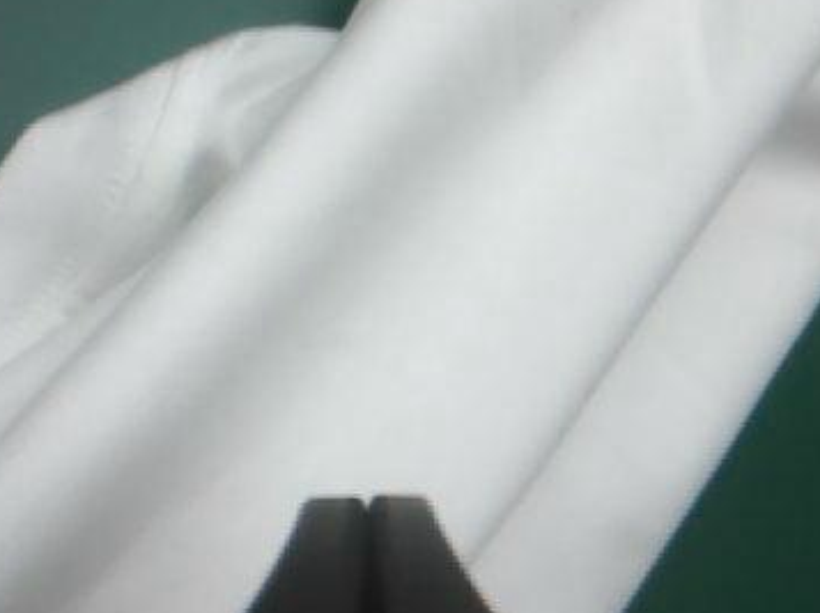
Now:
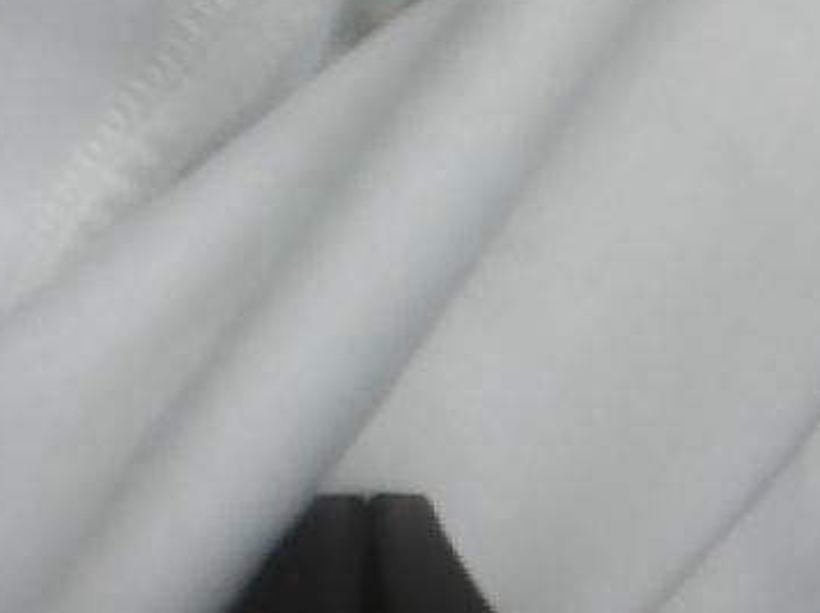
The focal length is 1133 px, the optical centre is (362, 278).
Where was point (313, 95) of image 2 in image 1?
[167, 265]
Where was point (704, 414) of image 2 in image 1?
[460, 459]
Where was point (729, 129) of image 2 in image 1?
[464, 269]
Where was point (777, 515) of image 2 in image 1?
[544, 537]
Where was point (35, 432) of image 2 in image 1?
out of view
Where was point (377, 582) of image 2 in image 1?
on the gripper
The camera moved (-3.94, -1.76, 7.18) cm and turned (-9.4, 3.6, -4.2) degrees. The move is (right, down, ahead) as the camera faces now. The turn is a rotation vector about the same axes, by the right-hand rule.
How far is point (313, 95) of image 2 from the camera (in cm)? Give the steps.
Same point in image 1: (167, 265)
Lens distortion: small
With the camera's turn undone = (167, 265) rotated by (9.4, -3.6, 4.2) degrees = (97, 58)
Disparity in x = 97 - 313 = -216 px
Pixels from centre = 97 - 362 = -265 px
Depth = (focal length · move right - pixels from centre · move ahead) / disparity = (1133 · (-3.94) - (-265) · 7.18) / (-216) = (-4464.02 - (-1902.7)) / (-216) = -2561.32 / (-216) = 11.9 cm
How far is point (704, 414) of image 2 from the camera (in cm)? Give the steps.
Same point in image 1: (460, 459)
Lens distortion: small
With the camera's turn undone = (460, 459) rotated by (9.4, -3.6, 4.2) degrees = (381, 275)
Disparity in x = 381 - 704 = -323 px
Pixels from centre = 381 - 362 = 19 px
Depth = (focal length · move right - pixels from centre · move ahead) / disparity = (1133 · (-3.94) - 19 · 7.18) / (-323) = (-4464.02 - 136.42) / (-323) = -4600.44 / (-323) = 14.2 cm
